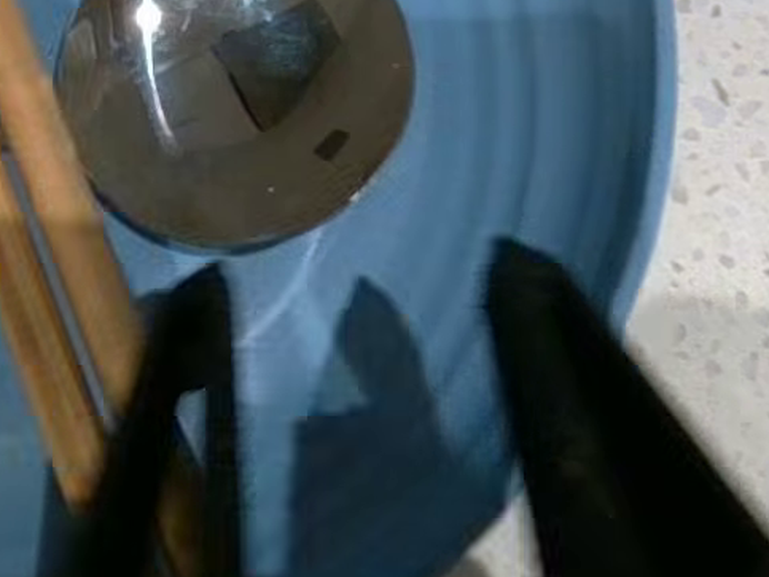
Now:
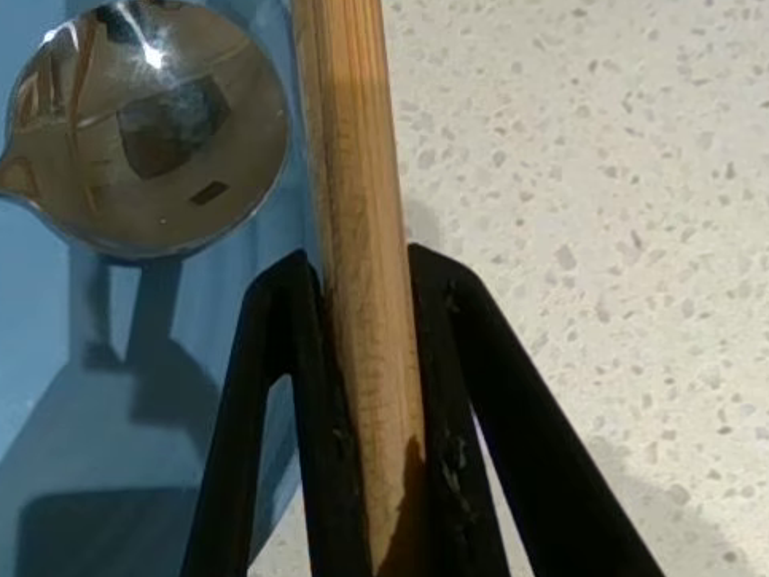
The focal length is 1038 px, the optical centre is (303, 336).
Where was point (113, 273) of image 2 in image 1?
moved
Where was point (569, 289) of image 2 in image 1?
hidden
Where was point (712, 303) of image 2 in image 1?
out of view
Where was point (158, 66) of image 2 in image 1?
moved
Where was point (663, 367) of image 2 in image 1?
[762, 254]
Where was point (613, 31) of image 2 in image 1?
out of view
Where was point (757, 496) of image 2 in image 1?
out of view
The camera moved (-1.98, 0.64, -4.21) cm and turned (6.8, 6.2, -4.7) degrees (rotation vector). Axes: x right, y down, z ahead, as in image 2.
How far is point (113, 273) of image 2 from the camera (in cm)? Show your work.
In image 1: it moved, so can't triangulate
Depth ≈ 19.9 cm
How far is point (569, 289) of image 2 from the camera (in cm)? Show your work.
In image 1: hidden, so can't triangulate
Depth ≈ 22.7 cm
